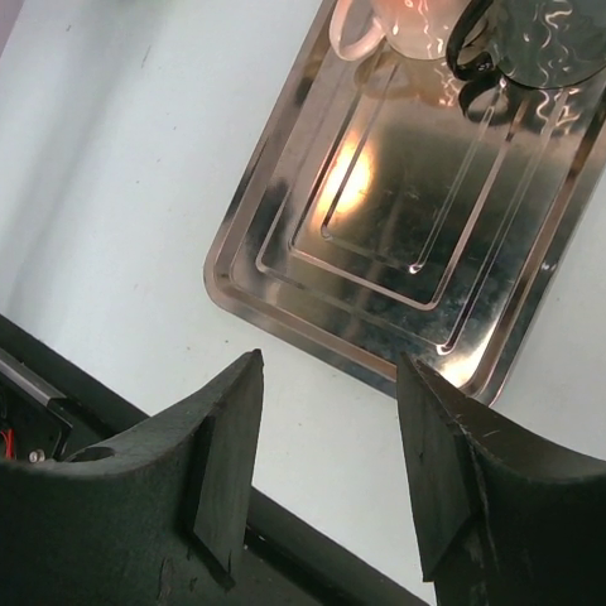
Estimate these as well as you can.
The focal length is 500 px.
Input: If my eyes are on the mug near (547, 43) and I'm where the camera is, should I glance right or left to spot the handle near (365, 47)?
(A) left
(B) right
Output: (A)
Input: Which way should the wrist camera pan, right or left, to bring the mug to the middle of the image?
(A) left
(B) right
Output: (B)
